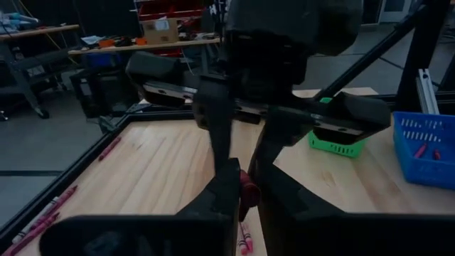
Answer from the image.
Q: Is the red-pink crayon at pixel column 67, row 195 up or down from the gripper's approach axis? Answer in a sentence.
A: In the end effector's frame, the vertical direction toward the red-pink crayon at pixel column 67, row 195 is down.
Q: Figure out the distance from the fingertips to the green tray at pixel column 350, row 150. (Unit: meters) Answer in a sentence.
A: The gap between the jaw tips and the green tray at pixel column 350, row 150 is about 0.383 meters.
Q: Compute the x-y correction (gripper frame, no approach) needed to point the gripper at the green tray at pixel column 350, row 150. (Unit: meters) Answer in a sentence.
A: The in-plane displacement from the gripper axis to the green tray at pixel column 350, row 150 amounts to 0.214 meters to the right and 0.125 meters down.
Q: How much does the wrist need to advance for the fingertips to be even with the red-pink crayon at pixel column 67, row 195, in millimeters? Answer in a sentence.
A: Along where the gripper points, the separation between its tips and the red-pink crayon at pixel column 67, row 195 is 240 millimeters.
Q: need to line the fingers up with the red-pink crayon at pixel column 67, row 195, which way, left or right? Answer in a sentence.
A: Relative to my fingers, the red-pink crayon at pixel column 67, row 195 is on my left.
